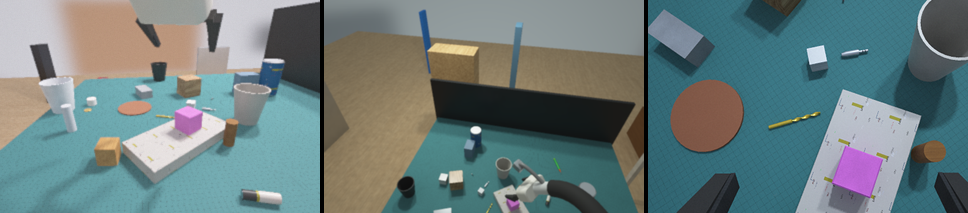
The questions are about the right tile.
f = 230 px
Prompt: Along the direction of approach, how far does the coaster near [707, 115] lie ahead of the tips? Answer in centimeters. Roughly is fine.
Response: 20 centimeters

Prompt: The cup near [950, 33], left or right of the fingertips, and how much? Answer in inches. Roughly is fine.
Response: 6 inches right

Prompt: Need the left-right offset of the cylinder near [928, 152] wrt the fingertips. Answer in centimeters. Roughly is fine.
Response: 10 centimeters right

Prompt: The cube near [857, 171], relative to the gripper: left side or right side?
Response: right

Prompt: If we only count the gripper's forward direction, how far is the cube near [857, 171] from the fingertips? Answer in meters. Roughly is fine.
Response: 0.10 meters

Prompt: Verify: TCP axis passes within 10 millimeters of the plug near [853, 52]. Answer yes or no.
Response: no

